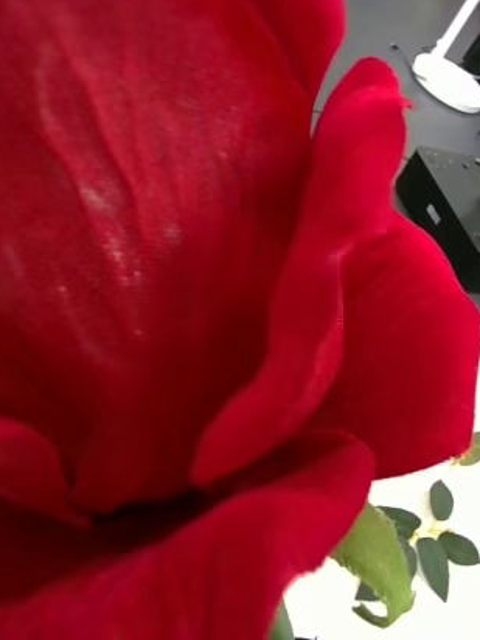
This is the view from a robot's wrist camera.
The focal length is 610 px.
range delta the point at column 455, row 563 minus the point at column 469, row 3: -2.89 m
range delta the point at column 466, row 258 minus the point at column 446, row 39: -1.30 m
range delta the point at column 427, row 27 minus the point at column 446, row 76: 0.53 m
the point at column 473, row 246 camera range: 2.05 m
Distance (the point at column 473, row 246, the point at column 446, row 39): 1.90 m
